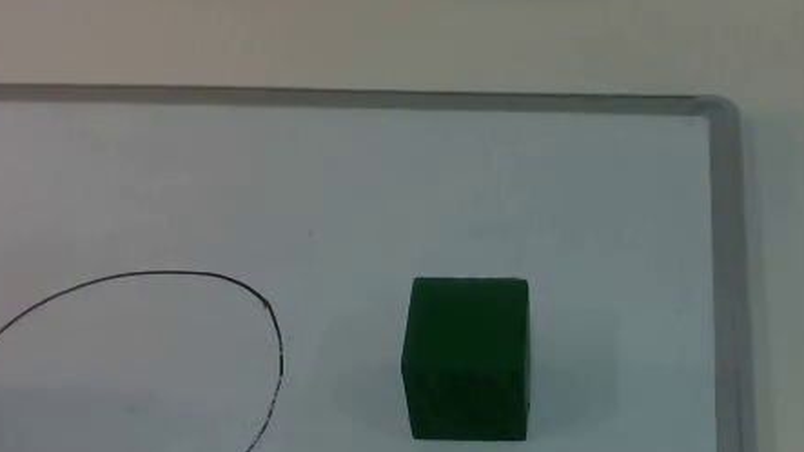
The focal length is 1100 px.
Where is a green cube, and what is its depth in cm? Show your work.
Pixel: (469, 324)
Endpoints: (465, 278), (465, 440)
Apparent size = 440 - 278 = 162 px
True size ≈ 6.8 cm
Depth = focal length · true size / apparent size = 1100 · 6.8 / 162 = 46.2 cm
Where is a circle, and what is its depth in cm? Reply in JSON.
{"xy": [129, 387], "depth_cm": 50.0}
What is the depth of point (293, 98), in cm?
63.7
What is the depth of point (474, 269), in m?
0.541
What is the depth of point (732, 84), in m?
0.636
